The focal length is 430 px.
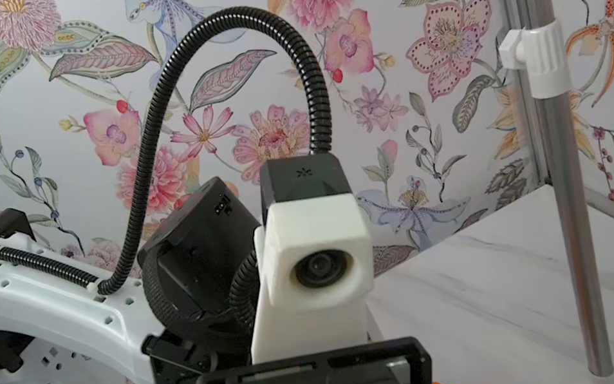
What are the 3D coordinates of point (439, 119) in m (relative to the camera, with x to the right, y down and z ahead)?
(0.249, -0.128, 0.819)

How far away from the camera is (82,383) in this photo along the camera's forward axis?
40.8cm

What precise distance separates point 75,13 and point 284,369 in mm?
646

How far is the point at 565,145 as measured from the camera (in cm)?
35.5

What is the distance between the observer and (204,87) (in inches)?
28.00

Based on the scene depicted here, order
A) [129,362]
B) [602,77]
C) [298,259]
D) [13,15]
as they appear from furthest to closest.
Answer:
[602,77] > [13,15] > [129,362] > [298,259]

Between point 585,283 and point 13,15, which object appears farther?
point 13,15

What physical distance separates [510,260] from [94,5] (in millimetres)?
748

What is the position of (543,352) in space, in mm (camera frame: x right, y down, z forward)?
(307, 194, 561)

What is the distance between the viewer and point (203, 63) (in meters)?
0.697

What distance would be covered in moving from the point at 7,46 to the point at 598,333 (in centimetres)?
82.4

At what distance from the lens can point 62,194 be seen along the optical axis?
72.0 cm

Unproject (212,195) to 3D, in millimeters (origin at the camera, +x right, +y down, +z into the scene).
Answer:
(-56, 2, 254)

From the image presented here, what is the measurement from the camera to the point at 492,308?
2.139 feet

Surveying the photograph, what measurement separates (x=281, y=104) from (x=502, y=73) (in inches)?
16.53

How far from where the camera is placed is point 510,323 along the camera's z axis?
61.9 cm

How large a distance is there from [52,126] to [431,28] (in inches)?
25.46

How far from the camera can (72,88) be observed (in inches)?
26.30

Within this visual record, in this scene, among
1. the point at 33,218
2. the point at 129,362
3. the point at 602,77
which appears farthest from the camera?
the point at 33,218

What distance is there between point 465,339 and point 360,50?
462 millimetres

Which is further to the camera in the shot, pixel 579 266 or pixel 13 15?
pixel 13 15

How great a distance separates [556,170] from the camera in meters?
0.368

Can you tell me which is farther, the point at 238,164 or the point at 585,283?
the point at 238,164
